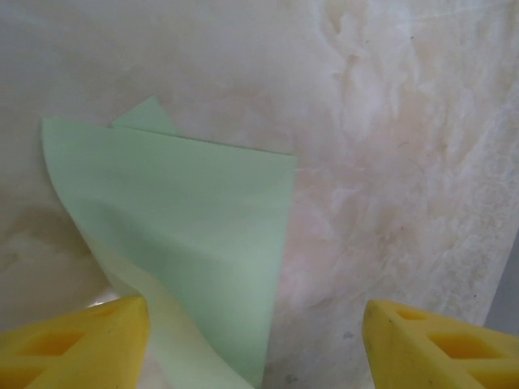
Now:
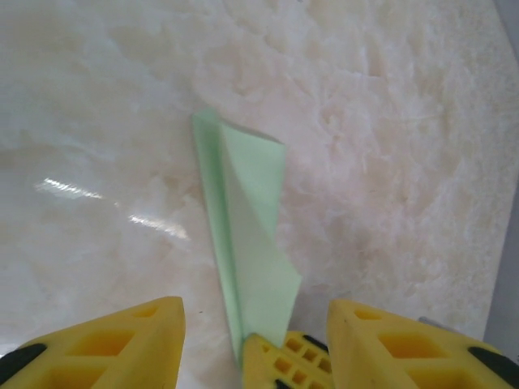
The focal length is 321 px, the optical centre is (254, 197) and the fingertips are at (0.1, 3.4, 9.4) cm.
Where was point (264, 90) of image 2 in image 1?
out of view
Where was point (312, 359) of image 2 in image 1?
out of view
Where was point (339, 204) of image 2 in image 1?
[353, 177]
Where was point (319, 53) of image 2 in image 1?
out of view
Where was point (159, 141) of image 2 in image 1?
out of view
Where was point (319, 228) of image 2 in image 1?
[322, 221]
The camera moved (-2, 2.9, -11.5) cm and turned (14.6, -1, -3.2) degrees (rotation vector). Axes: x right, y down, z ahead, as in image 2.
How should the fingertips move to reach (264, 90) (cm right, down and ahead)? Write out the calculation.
In image 1: out of view, so can't triangulate
Estimated depth ≈ 22.2 cm
Right of the camera = (x - centre x) * depth / focal length = (264 - 254) * 22.2 / 321 = 0.7 cm
Down from the camera = (y - centre y) * depth / focal length = (90 - 197) * 22.2 / 321 = -7.4 cm
From the fingertips = (right, down, depth) - fingertips = (0.7, -7.4, 22.2) - (0.1, 3.4, 9.4) = (0.6, -10.8, 12.8) cm
Between the fingers? no
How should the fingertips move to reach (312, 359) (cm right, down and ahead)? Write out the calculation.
In image 1: out of view, so can't triangulate
Estimated depth ≈ 19.5 cm
Right of the camera ≈ 3.6 cm
Down from the camera ≈ 10.0 cm
From the fingertips = (right, down, depth) - fingertips = (3.6, 10.0, 19.5) - (0.1, 3.4, 9.4) = (3.5, 6.6, 10.1) cm
Between the fingers? no
